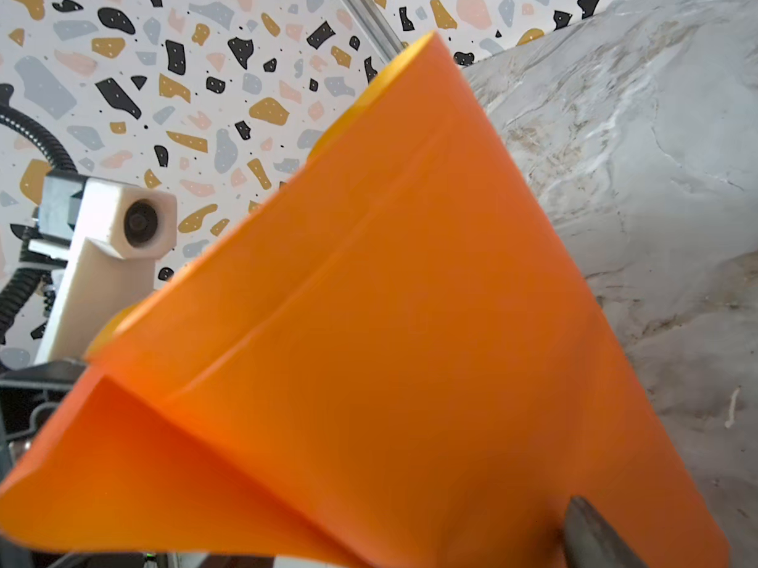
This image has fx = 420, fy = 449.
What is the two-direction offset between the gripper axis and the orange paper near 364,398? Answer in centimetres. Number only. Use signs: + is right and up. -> (-0.9, 4.2)
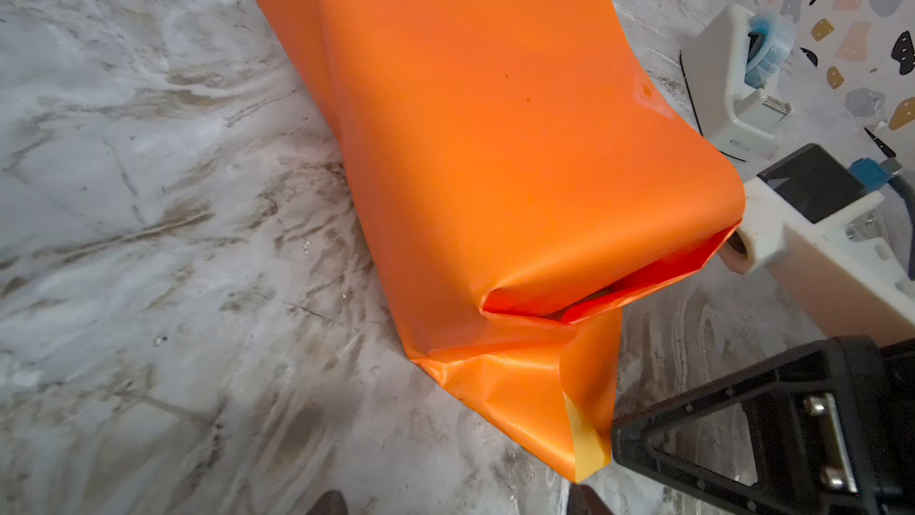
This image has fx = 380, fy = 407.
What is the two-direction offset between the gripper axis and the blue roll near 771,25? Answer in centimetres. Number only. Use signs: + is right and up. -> (24.3, 12.8)
